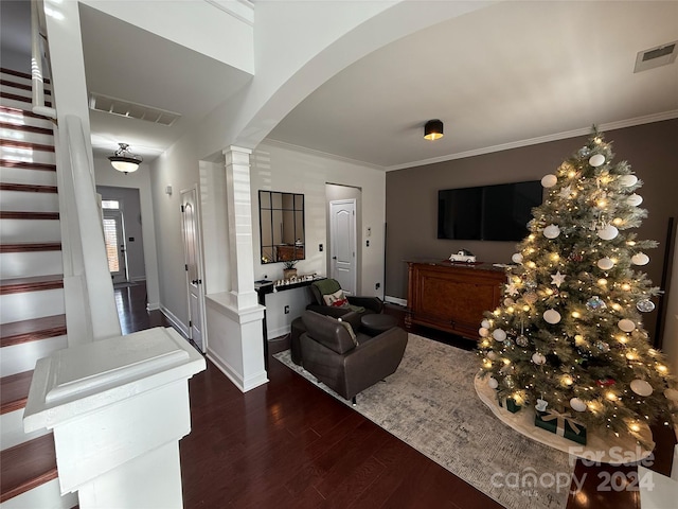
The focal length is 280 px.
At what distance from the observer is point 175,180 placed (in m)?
3.77

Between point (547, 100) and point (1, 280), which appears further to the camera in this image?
point (547, 100)

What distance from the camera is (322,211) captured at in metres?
4.35

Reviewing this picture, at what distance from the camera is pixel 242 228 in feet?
8.75

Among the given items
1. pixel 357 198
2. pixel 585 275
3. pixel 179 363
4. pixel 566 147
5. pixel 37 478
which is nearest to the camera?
pixel 179 363

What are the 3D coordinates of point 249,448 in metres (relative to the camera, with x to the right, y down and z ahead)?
(-0.64, 1.39, 2.00)

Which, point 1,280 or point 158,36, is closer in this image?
point 1,280

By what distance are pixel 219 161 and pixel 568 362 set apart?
3624mm

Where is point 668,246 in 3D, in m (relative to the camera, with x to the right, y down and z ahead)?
(3.45, -0.08, 2.92)

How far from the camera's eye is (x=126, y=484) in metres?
0.54

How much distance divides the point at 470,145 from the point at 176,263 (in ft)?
15.0

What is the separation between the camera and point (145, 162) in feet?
15.4

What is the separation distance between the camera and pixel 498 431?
2.14m

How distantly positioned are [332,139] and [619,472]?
3.89 m

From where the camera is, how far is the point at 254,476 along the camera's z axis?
1.78 meters

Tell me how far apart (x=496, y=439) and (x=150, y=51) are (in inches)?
141

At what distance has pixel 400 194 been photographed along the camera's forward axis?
5.23 meters

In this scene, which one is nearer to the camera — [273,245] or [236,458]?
[236,458]

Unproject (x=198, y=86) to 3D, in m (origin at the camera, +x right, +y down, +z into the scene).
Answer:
(-1.12, -1.34, 2.23)

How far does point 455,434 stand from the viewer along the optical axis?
212 centimetres

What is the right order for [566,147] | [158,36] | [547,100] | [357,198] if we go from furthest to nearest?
[357,198] → [566,147] → [547,100] → [158,36]

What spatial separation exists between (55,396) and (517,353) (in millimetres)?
2592

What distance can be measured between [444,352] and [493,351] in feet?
3.76
